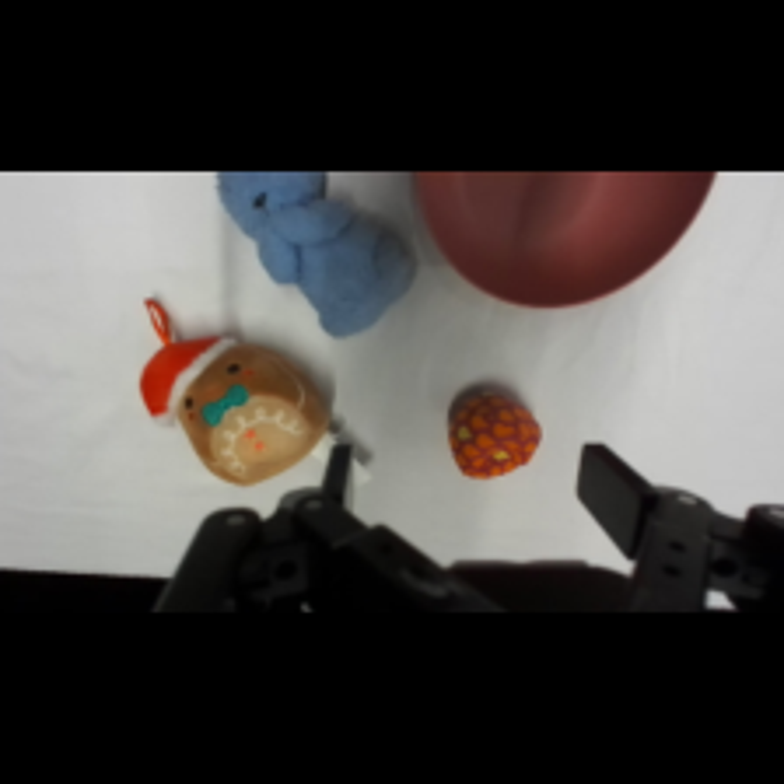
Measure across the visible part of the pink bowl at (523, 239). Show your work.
Physical size ≈ 15.0 cm
Edge pixels: (435, 239), (677, 239)
Size in the image = 677 - 435 = 242 px
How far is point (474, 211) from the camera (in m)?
0.304
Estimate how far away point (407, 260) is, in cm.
28.4
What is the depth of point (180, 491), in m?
0.399
